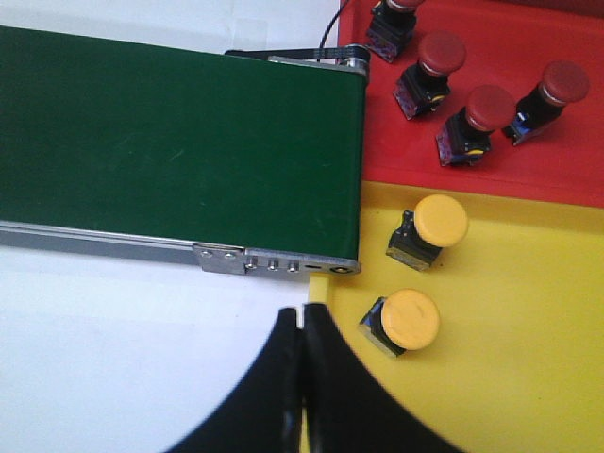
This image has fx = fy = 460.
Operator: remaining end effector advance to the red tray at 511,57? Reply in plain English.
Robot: The axial distance from the jaws to the red tray at 511,57 is 396 mm.
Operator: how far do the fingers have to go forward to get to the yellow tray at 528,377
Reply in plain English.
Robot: The fingertips would draw even with the yellow tray at 528,377 after a forward move of 198 mm.
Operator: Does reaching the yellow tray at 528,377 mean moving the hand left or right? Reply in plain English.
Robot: The lateral correction needed for the yellow tray at 528,377 is to the right.
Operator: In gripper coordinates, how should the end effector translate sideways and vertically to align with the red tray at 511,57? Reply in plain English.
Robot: To line the gripper up with the red tray at 511,57 in its own frame, it should move 205 mm to the right and 55 mm up.
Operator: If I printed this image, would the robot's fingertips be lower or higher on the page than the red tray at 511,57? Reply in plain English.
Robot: The robot's fingertips are lower in the image.
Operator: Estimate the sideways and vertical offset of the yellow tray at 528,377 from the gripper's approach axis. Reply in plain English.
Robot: To line the gripper up with the yellow tray at 528,377 in its own frame, it should move 172 mm to the right and 173 mm down.
